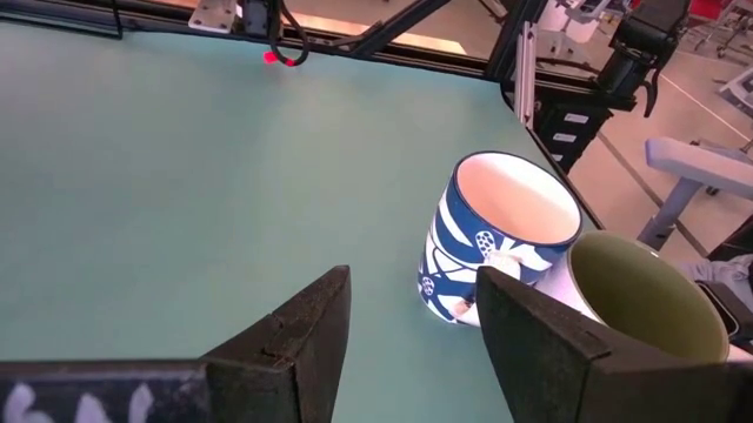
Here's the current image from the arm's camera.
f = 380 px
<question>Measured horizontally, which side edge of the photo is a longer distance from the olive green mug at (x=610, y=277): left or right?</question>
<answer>Left</answer>
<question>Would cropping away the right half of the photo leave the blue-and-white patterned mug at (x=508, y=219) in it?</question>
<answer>No</answer>
